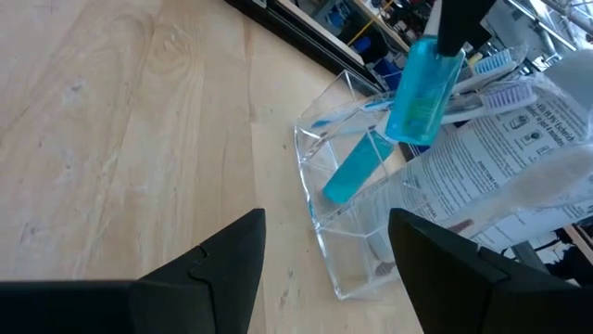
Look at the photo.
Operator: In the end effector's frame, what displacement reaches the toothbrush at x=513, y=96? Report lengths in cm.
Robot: right: 13.7 / up: 3.0 / forward: 11.2
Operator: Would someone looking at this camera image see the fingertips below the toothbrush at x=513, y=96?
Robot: yes
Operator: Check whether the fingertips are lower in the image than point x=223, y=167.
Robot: yes
